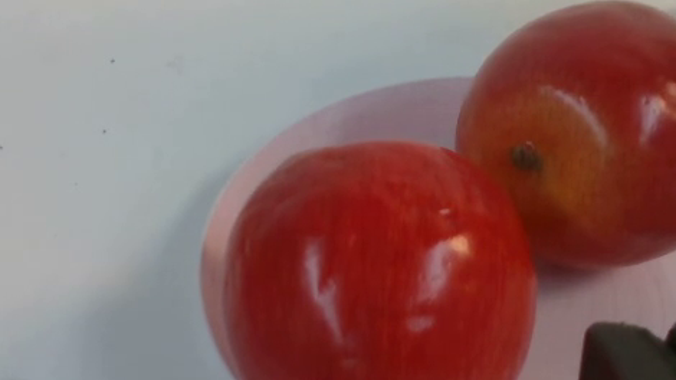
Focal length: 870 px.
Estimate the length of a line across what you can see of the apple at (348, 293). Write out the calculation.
Real span ≈ 7.6 cm
Edge pixels: (223, 293), (534, 293)
Apparent span = 534 - 223 = 311 px
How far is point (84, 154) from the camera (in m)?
0.34
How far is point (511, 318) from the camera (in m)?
0.20
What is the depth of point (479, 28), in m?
0.40
